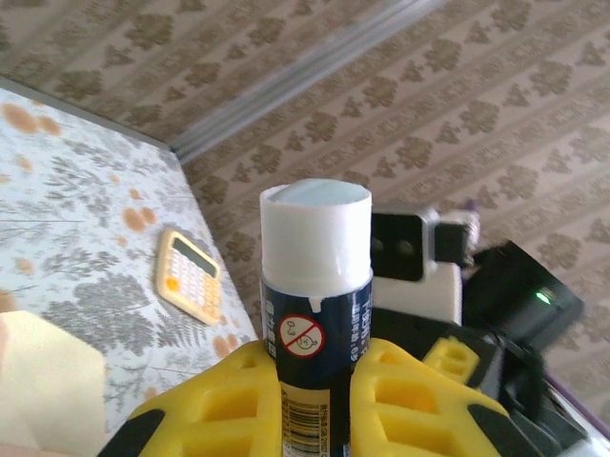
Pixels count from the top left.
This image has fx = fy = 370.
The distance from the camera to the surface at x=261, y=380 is 7.4 cm.
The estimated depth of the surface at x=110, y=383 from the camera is 37.8 cm.
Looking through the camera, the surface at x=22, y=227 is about 37.4 cm away.
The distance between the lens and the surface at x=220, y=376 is 7.5 cm.
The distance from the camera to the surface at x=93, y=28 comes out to 47.5 cm.
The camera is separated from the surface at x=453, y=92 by 70.9 cm.
